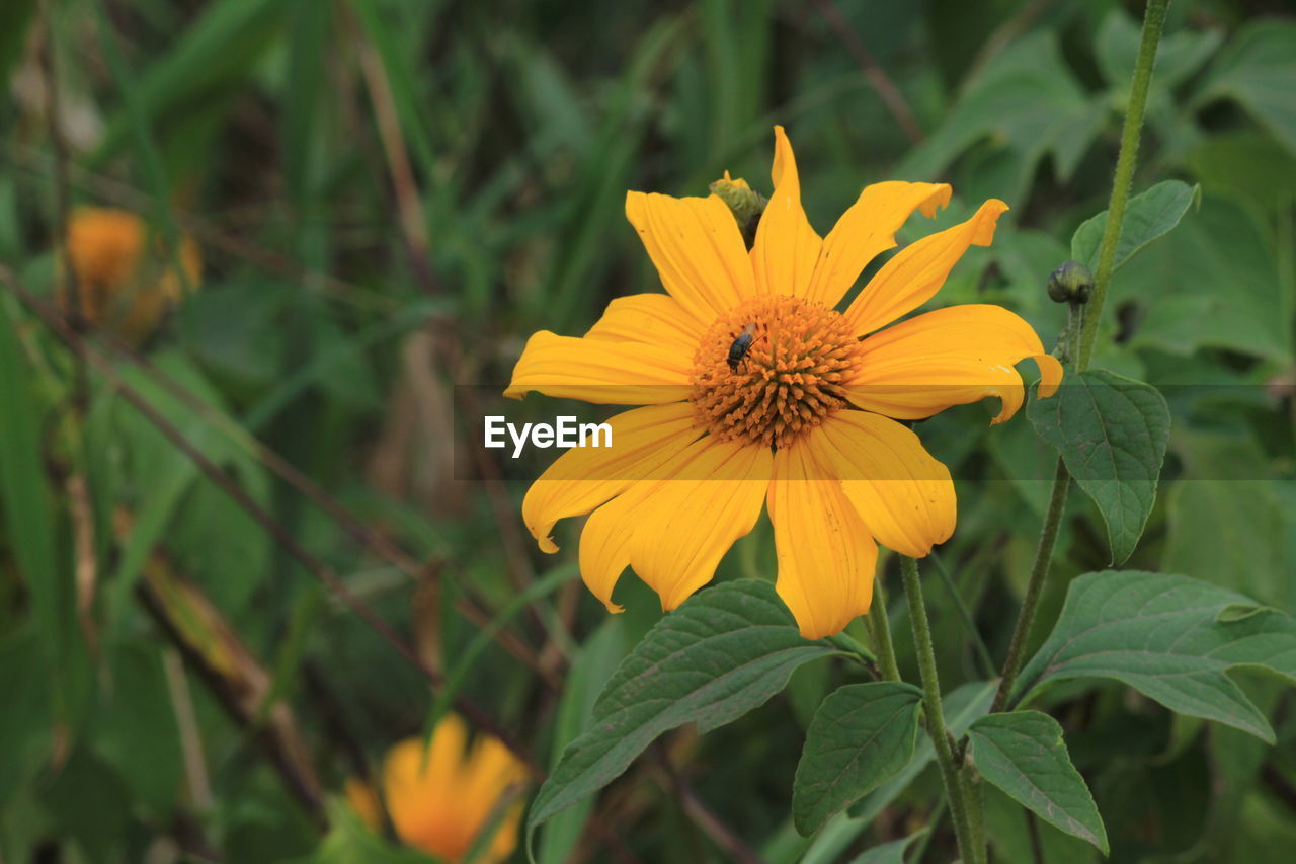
camera-to-out-of-focus yellow bloom at pixel (125, 271) distance - 88.0 cm
camera-to-yellow flower at pixel (774, 396) distance - 35.5 cm
camera-to-yellow petal at pixel (950, 364) distance - 32.8 cm
camera-to-green leaf at pixel (683, 683) distance - 34.3 cm
camera-to-pollen disc florets distance - 34.9 cm
camera-to-green stem at pixel (939, 714) distance - 33.8 cm
